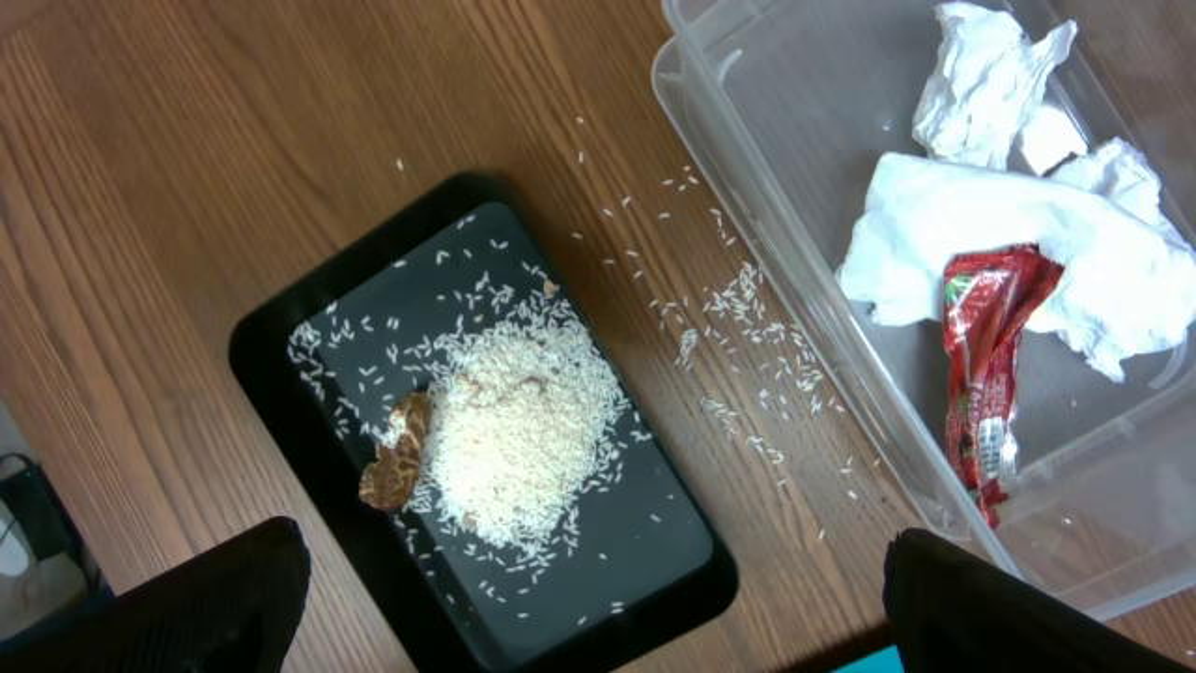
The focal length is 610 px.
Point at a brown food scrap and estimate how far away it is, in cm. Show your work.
Pixel: (393, 473)
Opposite edges: (375, 508), (427, 396)
Apparent span = √((427 - 375)² + (508 - 396)²) = 123 px
Physical span ≈ 7.0 cm
Depth = focal length · physical span / apparent span = 610 · 7.0 / 123 = 34.7 cm
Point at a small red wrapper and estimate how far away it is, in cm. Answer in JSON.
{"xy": [998, 283], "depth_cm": 29.5}
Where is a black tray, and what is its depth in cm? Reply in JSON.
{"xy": [649, 561], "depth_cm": 36.0}
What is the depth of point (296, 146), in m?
0.363
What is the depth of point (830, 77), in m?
0.331
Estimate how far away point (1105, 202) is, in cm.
27.8
